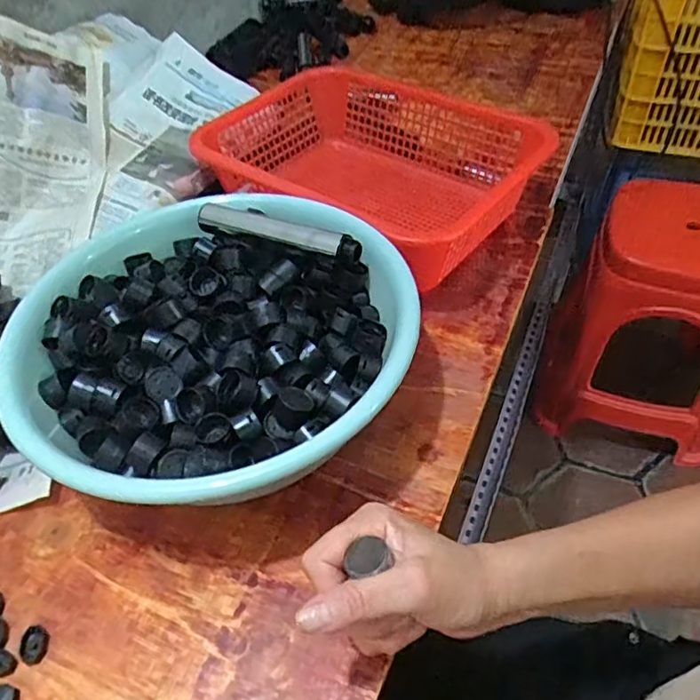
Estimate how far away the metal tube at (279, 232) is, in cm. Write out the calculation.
Edge pixels: (198, 214), (361, 249)
Physical size ≈ 14.4 cm
Size in pixels = √((361 − 198)² + (249 − 214)²) = 167 px
Focal length ≈ 590 px
Depth = focal length × physical size ÷ size in pixels = 590 × 14.4 ÷ 167 = 50.9 cm
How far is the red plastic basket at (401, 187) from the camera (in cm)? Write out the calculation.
Edge pixels: (191, 150), (558, 136)
Physical size ≈ 41.3 cm
Size in pixels = √((558 − 191)² + (150 − 136)²) = 367 px
Depth = focal length × physical size ÷ size in pixels = 590 × 41.3 ÷ 367 = 66.4 cm
